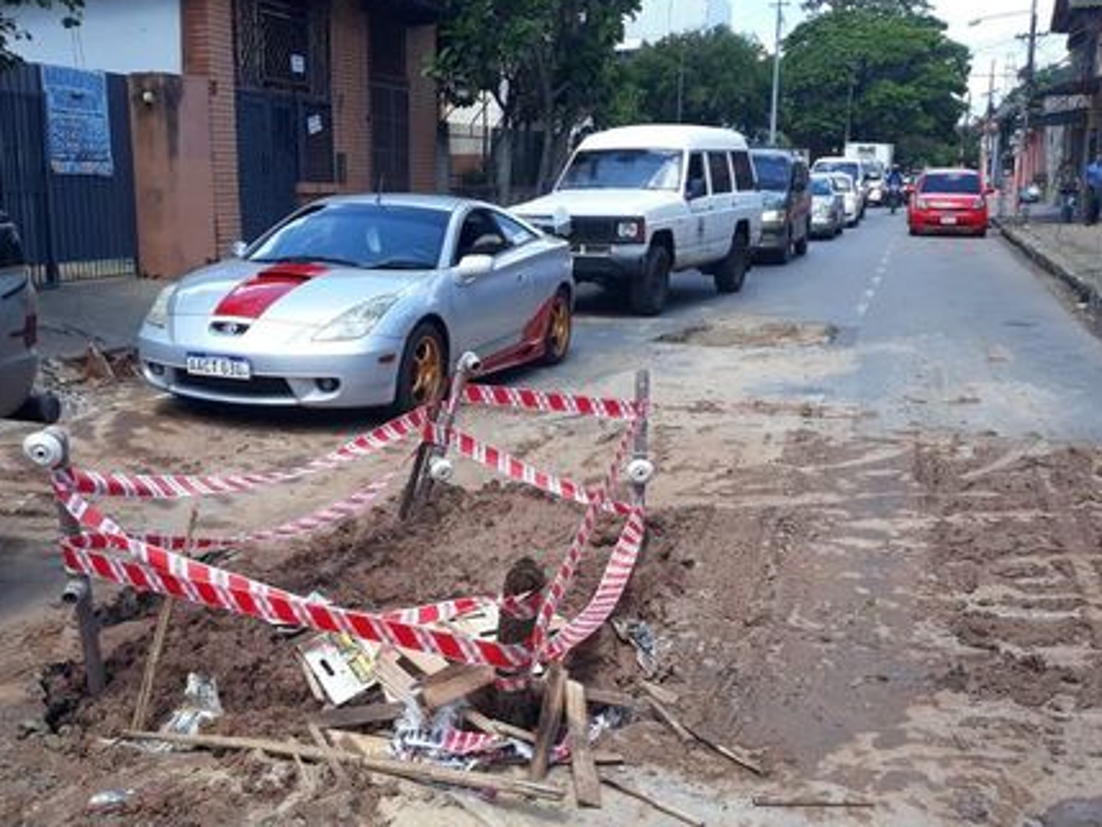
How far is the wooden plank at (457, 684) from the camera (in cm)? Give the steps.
Edges: (421, 695), (493, 670)
Actual size ≈ 23.6 cm
Size in pixels = √((493 - 421)² + (695 - 670)²) = 76 px
Focal length ≈ 1360 px
Depth = focal length × actual size / size in pixels = 1360 × 23.6 / 76 = 422.3 cm
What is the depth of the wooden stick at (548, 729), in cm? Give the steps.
Edges: (558, 664), (540, 780)
Actual size ≈ 35.9 cm
Size in pixels = √((558 - 540)² + (780 - 664)²) = 117 px
Depth = focal length × actual size / size in pixels = 1360 × 35.9 / 117 = 417.3 cm
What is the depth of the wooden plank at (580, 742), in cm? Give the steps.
Edges: (570, 678), (589, 807)
Actual size ≈ 39.8 cm
Size in pixels = √((589 - 570)² + (807 - 678)²) = 130 px
Depth = focal length × actual size / size in pixels = 1360 × 39.8 / 130 = 416.4 cm
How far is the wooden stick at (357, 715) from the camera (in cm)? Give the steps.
Edges: (312, 721), (402, 710)
Actual size ≈ 28.7 cm
Size in pixels = √((402 - 312)² + (721 - 710)²) = 91 px
Depth = focal length × actual size / size in pixels = 1360 × 28.7 / 91 = 428.9 cm
